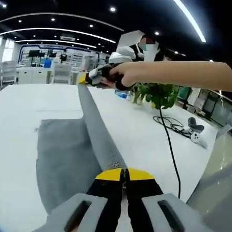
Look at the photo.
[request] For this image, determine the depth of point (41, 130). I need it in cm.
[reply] 31.4 centimeters
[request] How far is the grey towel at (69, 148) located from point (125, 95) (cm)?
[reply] 80.1 centimeters
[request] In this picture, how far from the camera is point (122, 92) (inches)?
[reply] 39.8 inches
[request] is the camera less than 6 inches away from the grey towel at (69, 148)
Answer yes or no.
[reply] no
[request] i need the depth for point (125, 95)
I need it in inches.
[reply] 39.4 inches
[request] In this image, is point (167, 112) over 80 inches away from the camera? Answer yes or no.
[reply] no
